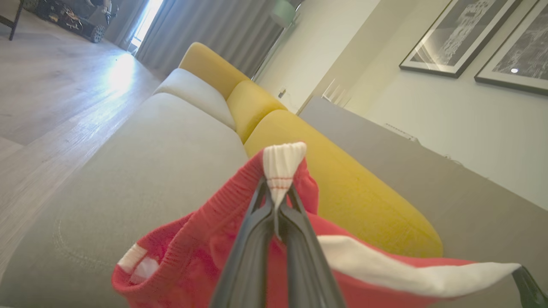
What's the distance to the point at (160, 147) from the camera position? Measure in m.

about 0.622 m

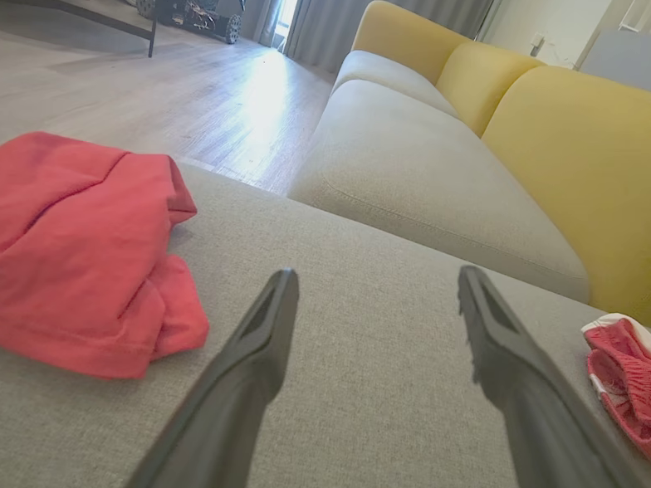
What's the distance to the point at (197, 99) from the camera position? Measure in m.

about 1.766 m

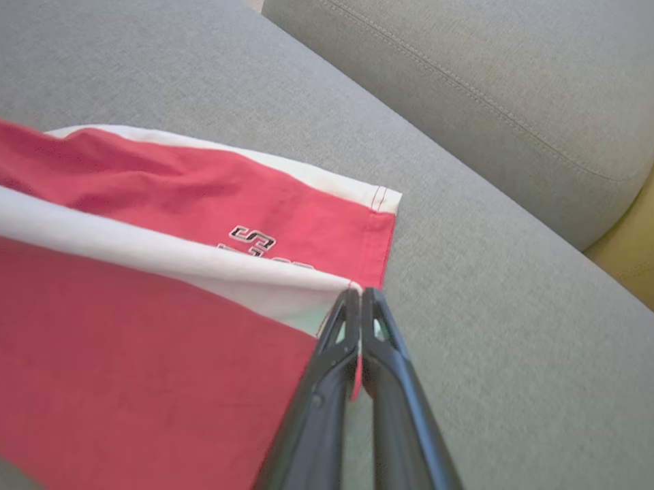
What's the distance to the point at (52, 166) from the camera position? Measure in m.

about 0.217 m

